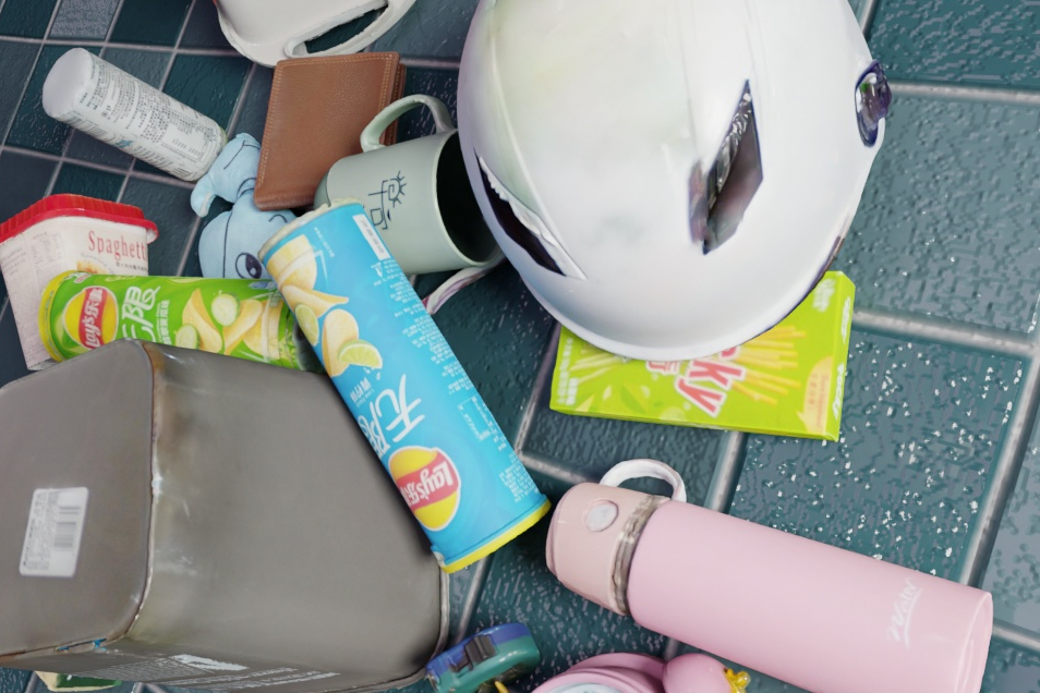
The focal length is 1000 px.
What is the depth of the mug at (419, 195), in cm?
63.6
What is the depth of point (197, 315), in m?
0.67
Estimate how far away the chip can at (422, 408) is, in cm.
57.2
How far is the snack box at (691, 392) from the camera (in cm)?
54.4
